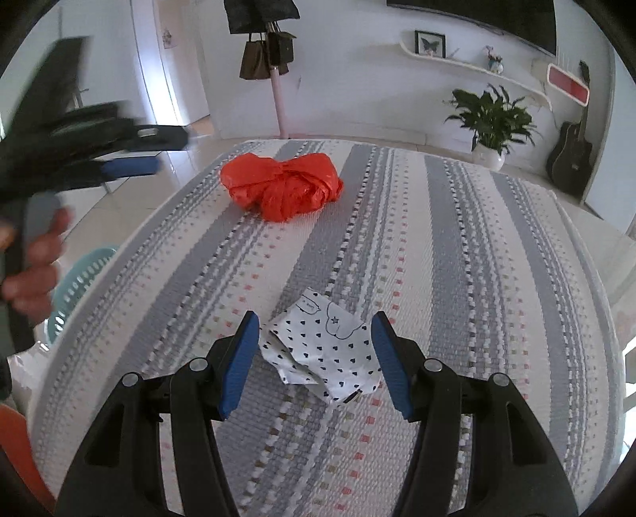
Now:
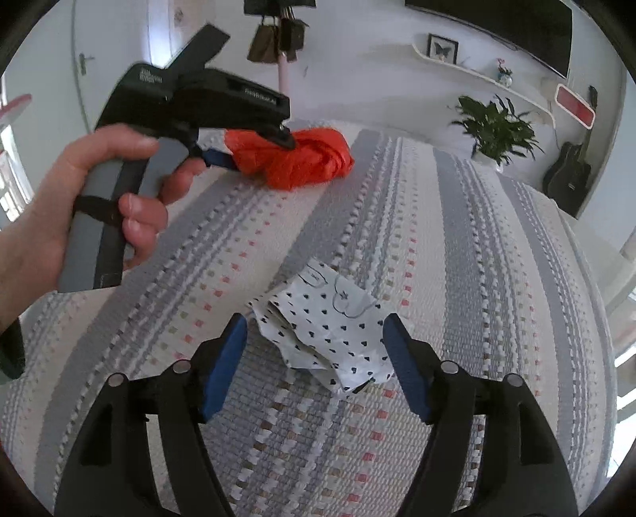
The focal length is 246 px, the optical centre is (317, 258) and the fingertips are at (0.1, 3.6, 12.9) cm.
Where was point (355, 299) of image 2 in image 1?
[345, 323]
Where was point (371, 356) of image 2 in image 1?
[359, 371]
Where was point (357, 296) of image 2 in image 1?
[346, 320]
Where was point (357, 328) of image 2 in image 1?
[347, 348]
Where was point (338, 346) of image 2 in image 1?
[329, 364]
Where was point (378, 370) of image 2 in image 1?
[364, 383]
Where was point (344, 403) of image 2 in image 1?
[337, 412]
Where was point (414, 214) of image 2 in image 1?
[404, 231]
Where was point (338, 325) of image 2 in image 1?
[330, 346]
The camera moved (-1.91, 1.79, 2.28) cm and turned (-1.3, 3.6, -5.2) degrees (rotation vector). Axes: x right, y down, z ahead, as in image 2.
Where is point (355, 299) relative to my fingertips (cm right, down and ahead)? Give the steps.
In image 1: (345, 323)
Lens distortion: small
Corrected for the turn = (345, 323) rotated by (1.3, -3.6, 5.2) degrees = (324, 318)
Shift in x = 324 - 355 = -31 px
Pixels from centre = 324 - 317 = 7 px
Depth = (focal length · move right - pixels from centre · move ahead) / shift = (246 · (-1.91) - 7 · 2.28) / (-31) = (-469.86 - 15.96) / (-31) = -485.82 / (-31) = 15.7 cm
Right of the camera = (x - centre x) · depth / focal length = (355 - 317) · 15.7 / 246 = 2.4 cm
Down from the camera = (y - centre y) · depth / focal length = (299 - 258) · 15.7 / 246 = 2.6 cm
Offset = (right, down, depth) - fingertips = (2.4, 2.6, 15.7) - (0.1, 3.6, 12.9) = (2.3, -1.0, 2.8) cm
Between the fingers? no
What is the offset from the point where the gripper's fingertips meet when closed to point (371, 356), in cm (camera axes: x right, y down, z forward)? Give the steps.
In image 1: (359, 371)
Lens distortion: small
Corrected for the turn = (359, 371) rotated by (1.3, -3.6, 5.2) degrees = (333, 366)
Shift in x = 333 - 371 = -38 px
Pixels from centre = 333 - 317 = 16 px
Depth = (focal length · move right - pixels from centre · move ahead) / shift = (246 · (-1.91) - 16 · 2.28) / (-38) = (-469.86 - 36.48) / (-38) = -506.34 / (-38) = 13.3 cm
Right of the camera ≈ 3.2 cm
Down from the camera ≈ 5.7 cm
Offset = (right, down, depth) - fingertips = (3.2, 5.7, 13.3) - (0.1, 3.6, 12.9) = (3.1, 2.1, 0.4) cm
Between the fingers? no
